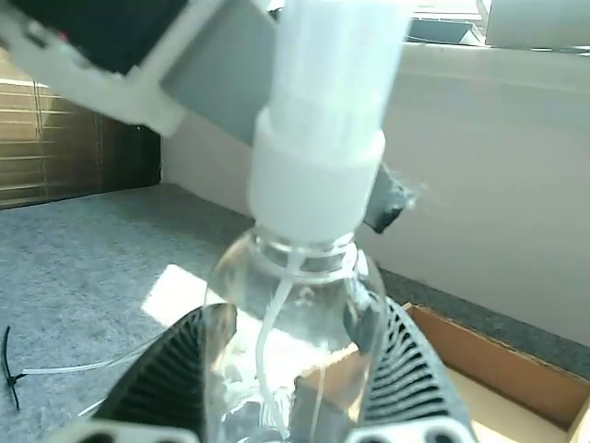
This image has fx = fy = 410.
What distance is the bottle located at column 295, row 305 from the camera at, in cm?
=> About 9.2 cm.
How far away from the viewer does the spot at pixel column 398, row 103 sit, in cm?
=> About 47.8 cm.
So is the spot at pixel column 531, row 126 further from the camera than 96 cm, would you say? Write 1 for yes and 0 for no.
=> 0
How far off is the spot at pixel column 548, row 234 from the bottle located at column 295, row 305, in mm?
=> About 411 mm.
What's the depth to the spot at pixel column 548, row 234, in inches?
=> About 16.5 in.
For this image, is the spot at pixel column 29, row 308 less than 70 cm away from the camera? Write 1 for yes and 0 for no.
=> 1
